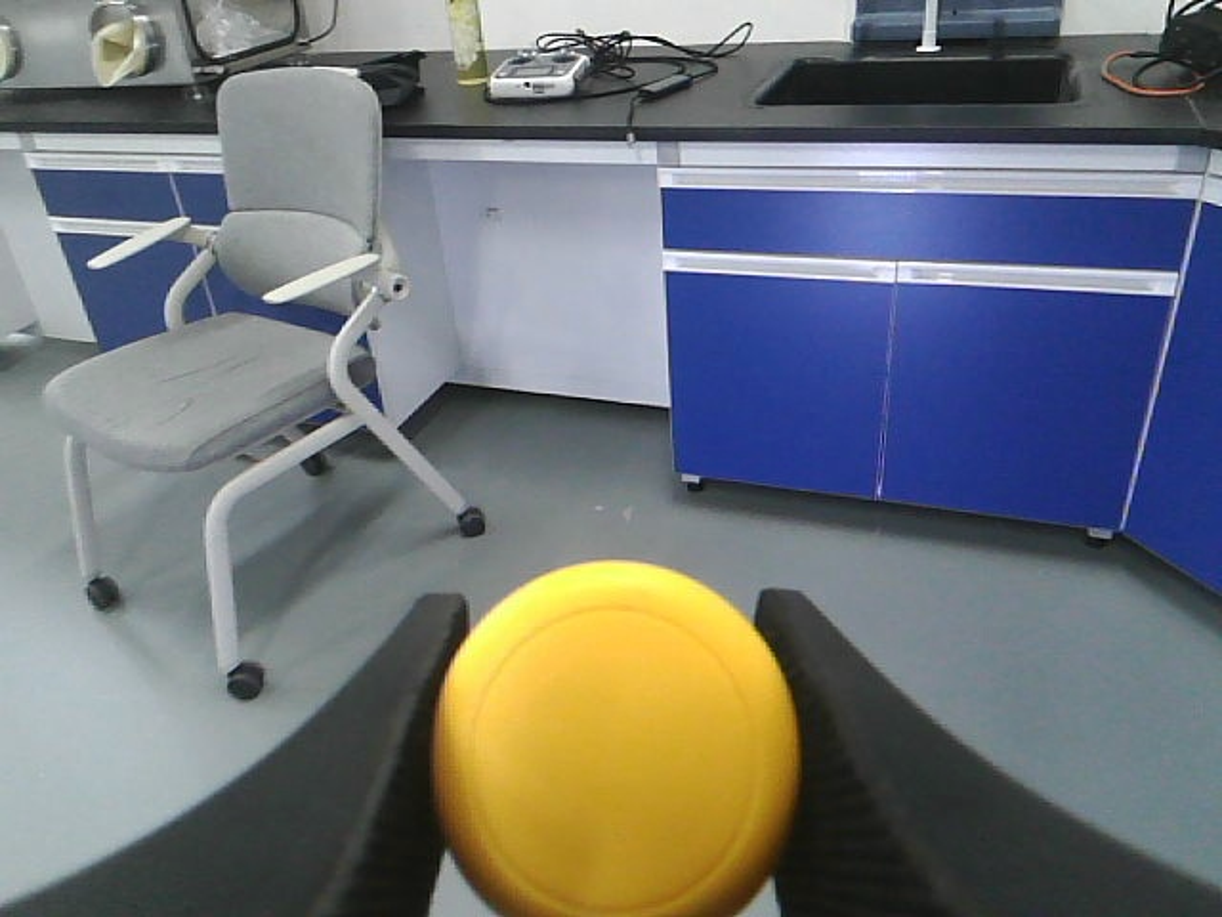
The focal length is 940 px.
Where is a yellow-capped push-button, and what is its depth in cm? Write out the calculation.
Pixel: (615, 736)
Endpoints: (436, 738), (799, 738)
Size in the image = 799 − 436 = 363 px
True size ≈ 3.6 cm
Depth = focal length × true size ÷ size in the image = 940 × 3.6 ÷ 363 = 9.3 cm
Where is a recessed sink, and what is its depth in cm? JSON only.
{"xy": [917, 77], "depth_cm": 178.7}
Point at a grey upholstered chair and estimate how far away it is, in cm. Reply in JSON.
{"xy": [210, 363], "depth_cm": 166.0}
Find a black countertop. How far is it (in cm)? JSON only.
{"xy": [573, 106], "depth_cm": 168.2}
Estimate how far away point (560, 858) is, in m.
0.087
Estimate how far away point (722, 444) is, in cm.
181.3
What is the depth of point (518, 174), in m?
2.050
